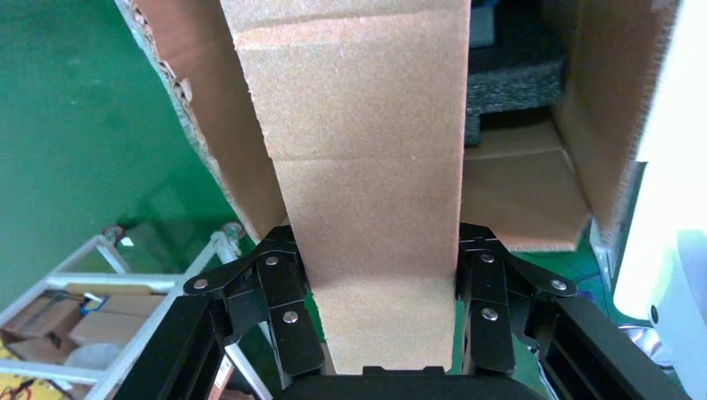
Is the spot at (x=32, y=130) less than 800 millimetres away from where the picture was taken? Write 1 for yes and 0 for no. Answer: 0
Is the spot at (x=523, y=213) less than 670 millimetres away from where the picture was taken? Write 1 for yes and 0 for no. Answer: 1
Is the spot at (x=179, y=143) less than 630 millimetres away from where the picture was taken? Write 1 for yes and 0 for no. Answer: 0
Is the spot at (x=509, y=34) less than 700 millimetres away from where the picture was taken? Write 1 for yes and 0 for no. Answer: 1
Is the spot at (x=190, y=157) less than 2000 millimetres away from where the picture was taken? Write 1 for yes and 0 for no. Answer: 1
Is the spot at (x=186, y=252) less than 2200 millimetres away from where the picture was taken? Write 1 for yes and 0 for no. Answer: 1
